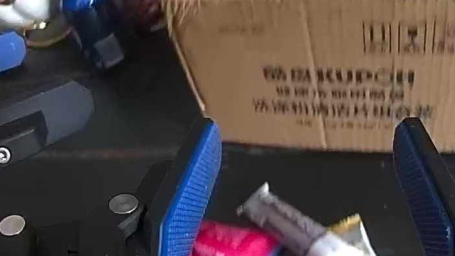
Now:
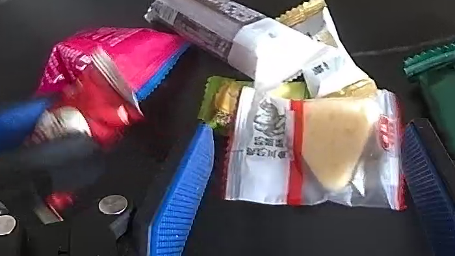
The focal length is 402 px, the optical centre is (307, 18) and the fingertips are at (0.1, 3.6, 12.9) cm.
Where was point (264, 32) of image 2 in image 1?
[329, 247]
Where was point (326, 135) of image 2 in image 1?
out of view
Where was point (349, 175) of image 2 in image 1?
out of view
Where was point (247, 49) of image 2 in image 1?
out of view
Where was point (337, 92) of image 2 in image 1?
out of view
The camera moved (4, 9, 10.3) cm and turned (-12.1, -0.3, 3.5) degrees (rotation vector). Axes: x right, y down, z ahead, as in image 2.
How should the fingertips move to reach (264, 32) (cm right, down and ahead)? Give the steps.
Match in image 1: (329, 247)
Lens distortion: too large to triangulate
Depth by eye ≈ 15.6 cm
Right of the camera = (x − centre x) × depth ÷ focal length = (264 − 307) × 15.6 ÷ 402 = -1.7 cm
Down from the camera = (y − centre y) × depth ÷ focal length = (32 − 18) × 15.6 ÷ 402 = 0.5 cm
Offset = (right, down, depth) − fingertips = (-1.7, 0.5, 15.6) − (0.1, 3.6, 12.9) = (-1.8, -3.1, 2.7) cm
Would closing now pinch that exact spot? no
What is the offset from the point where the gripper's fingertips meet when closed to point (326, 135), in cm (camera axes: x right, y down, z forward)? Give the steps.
Match in image 1: out of view, so can't triangulate
Depth by eye ≈ 13.0 cm
Right of the camera = (x − centre x) × depth ÷ focal length = (326 − 307) × 13.0 ÷ 402 = 0.6 cm
Down from the camera = (y − centre y) × depth ÷ focal length = (135 − 18) × 13.0 ÷ 402 = 3.8 cm
Offset = (right, down, depth) − fingertips = (0.6, 3.8, 13.0) − (0.1, 3.6, 12.9) = (0.5, 0.2, 0.1) cm
Would closing now pinch that exact spot? yes
